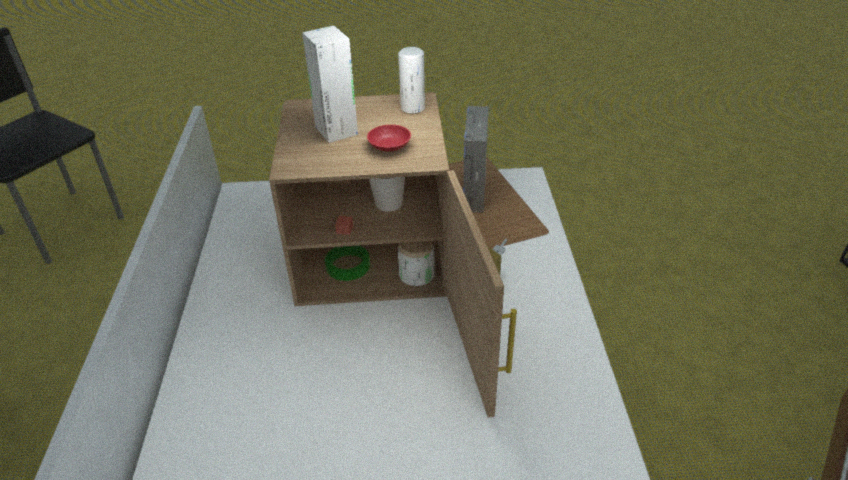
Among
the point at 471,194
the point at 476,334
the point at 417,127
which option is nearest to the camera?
the point at 476,334

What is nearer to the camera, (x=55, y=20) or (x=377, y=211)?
(x=377, y=211)

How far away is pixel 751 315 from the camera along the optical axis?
2.665 meters

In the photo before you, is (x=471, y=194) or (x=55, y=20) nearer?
(x=471, y=194)

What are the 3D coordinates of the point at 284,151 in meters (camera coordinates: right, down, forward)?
(-0.282, -0.179, 1.375)

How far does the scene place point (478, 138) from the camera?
1.630m

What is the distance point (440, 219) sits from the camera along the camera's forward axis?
1.459 metres

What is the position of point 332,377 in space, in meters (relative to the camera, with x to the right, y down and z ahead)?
(-0.182, 0.273, 1.354)

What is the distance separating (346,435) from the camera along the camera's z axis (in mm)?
1249

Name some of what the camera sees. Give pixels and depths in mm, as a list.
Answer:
- can (412, 80): 1427 mm
- block (344, 225): 1412 mm

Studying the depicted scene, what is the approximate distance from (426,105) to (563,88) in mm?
2862

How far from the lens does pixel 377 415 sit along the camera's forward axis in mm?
1282

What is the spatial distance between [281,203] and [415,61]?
0.400 metres

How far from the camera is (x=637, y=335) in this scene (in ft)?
8.523

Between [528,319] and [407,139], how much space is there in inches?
18.24

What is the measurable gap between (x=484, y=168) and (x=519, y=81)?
2746 mm

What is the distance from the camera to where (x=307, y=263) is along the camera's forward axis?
1.607m

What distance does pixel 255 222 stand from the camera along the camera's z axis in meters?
1.751
